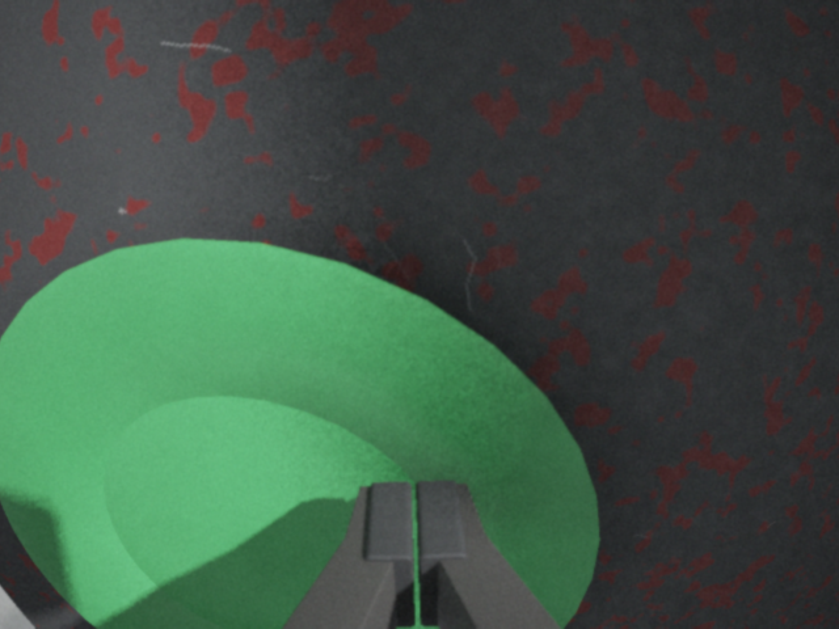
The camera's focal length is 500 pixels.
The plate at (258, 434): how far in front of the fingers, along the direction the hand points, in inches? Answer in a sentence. I'd say 0.5 inches.
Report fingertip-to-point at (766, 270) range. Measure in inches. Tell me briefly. Roughly 4.2 inches.
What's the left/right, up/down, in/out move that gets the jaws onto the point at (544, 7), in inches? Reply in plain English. Should be 1.1 inches to the right, 4.4 inches up and 0.6 inches forward.
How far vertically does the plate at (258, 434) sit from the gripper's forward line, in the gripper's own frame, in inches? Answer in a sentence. It's 0.6 inches up.
